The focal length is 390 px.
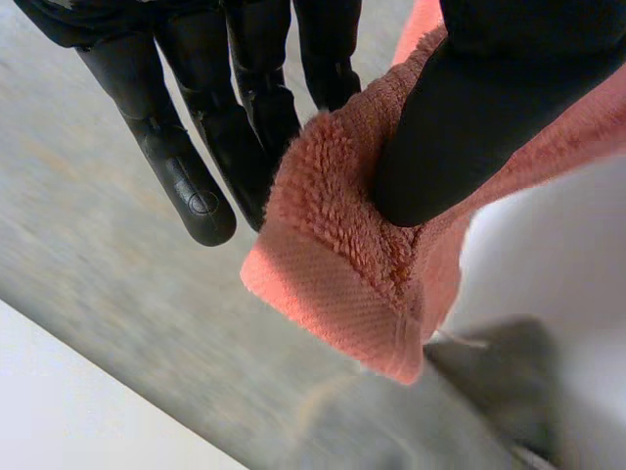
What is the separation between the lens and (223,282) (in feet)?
2.076

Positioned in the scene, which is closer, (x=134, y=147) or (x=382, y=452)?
(x=382, y=452)

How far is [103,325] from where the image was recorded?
2.031 feet

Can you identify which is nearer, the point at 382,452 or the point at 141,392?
the point at 382,452

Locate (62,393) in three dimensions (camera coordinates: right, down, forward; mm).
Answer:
(-364, 224, 549)

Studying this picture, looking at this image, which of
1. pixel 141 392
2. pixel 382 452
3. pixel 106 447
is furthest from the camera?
pixel 141 392

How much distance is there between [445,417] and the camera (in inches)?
10.52

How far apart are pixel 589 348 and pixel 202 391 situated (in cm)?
55.5

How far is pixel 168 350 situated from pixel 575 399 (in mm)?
561

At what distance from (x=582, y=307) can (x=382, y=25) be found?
1.726ft

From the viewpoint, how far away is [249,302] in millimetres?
639

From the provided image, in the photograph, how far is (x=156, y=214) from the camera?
616 mm

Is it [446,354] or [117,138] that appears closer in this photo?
[446,354]

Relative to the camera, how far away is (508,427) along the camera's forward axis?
0.277m

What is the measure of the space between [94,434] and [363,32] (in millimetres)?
726

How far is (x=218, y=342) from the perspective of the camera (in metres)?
0.638

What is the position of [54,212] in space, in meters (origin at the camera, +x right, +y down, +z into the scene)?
(-0.410, -0.040, 0.602)

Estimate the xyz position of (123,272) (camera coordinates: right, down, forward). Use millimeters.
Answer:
(-307, 56, 617)

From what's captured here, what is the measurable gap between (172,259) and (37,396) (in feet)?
0.836

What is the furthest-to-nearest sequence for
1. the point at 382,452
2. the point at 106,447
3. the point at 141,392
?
1. the point at 141,392
2. the point at 106,447
3. the point at 382,452

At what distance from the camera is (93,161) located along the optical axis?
0.603 meters

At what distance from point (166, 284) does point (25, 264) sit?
220 millimetres

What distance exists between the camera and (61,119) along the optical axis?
1.951 ft
